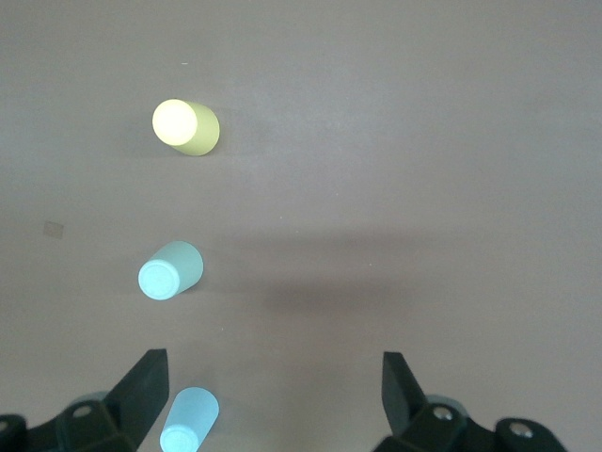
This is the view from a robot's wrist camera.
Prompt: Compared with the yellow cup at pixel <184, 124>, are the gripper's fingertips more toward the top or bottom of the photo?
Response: The gripper's fingertips are closer to the bottom edge than the yellow cup at pixel <184, 124>.

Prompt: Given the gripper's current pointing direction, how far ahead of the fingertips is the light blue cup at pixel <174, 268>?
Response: Approx. 31.8 cm.

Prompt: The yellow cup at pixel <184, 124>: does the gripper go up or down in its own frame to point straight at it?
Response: It's up.

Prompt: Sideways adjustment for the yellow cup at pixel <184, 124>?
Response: Estimate: 13.4 cm left.

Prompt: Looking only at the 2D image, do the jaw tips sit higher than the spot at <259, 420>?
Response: Yes.

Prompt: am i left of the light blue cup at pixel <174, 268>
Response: No.

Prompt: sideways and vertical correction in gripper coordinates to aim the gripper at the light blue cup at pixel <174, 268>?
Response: It's 15.7 cm left and 3.2 cm down.

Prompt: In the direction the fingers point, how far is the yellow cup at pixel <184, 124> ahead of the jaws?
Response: Around 30.9 cm forward.

